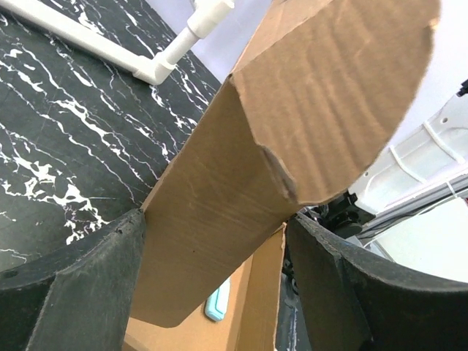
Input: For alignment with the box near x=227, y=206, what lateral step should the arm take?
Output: 0.5 centimeters right
